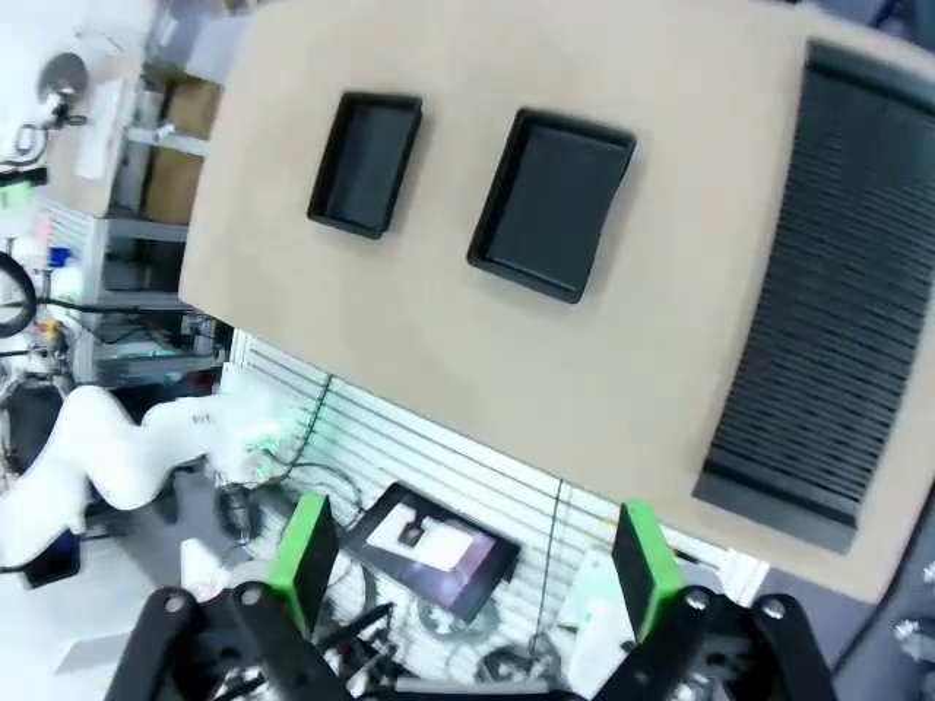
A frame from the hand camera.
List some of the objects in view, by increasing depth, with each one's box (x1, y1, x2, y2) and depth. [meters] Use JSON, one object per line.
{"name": "black ribbed rack", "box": [694, 44, 935, 552], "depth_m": 0.431}
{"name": "black plastic tray", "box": [468, 110, 636, 304], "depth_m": 0.550}
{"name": "black plastic tray", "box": [308, 92, 422, 240], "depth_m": 0.662}
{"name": "black tablet", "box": [343, 483, 520, 622], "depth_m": 0.741}
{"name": "black headphones", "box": [475, 632, 562, 683], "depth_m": 0.760}

